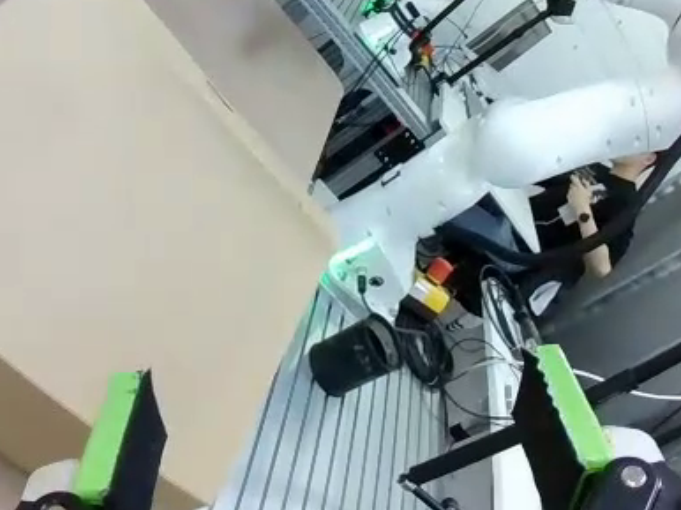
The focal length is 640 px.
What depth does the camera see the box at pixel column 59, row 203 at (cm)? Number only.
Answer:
30.6
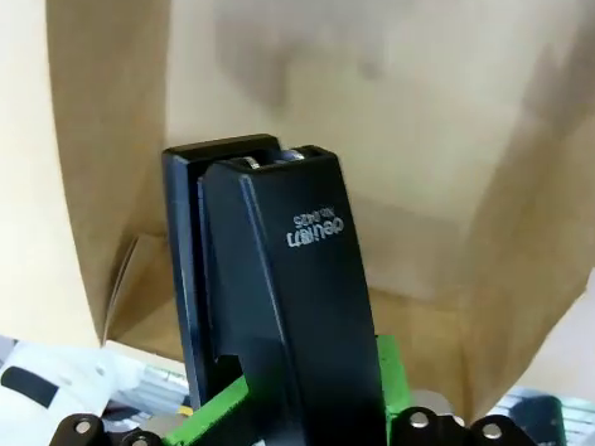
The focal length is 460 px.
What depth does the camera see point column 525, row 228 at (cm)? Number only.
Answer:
20.8
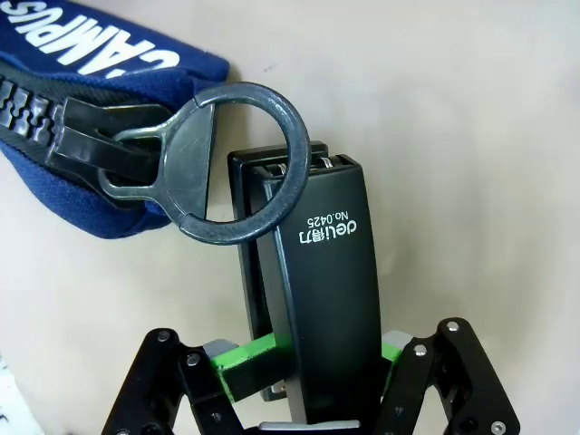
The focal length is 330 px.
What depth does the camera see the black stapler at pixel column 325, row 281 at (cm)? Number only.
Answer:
9.3
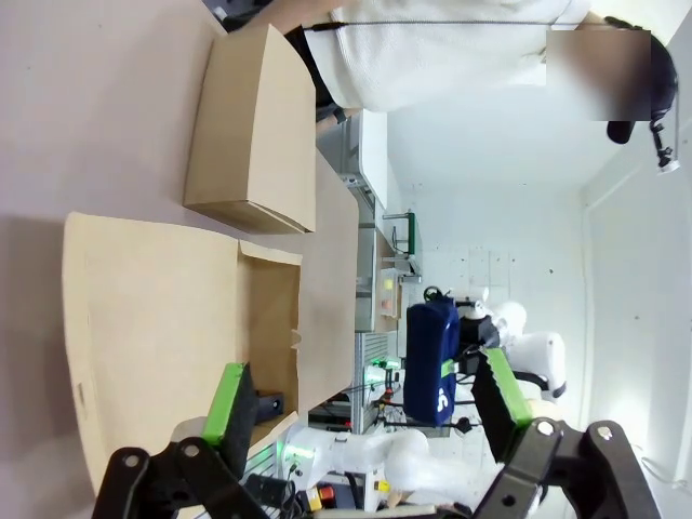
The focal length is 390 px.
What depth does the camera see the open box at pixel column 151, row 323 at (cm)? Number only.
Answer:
27.1
